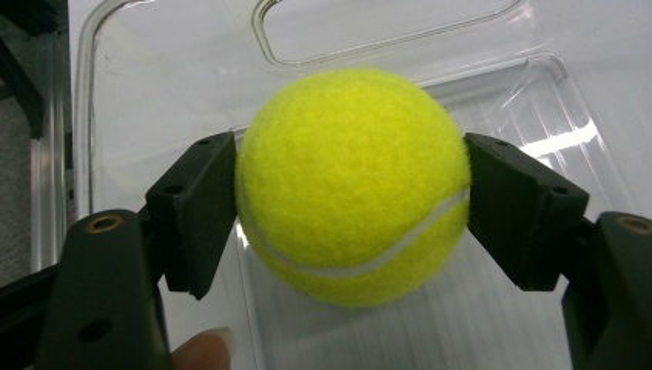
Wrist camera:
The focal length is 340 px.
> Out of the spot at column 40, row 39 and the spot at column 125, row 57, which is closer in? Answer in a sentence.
The spot at column 125, row 57 is closer.
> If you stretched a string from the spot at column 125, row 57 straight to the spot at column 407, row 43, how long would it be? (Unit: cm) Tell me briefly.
Best guess: 14.0 cm.
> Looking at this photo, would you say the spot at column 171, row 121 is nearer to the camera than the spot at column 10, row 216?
yes
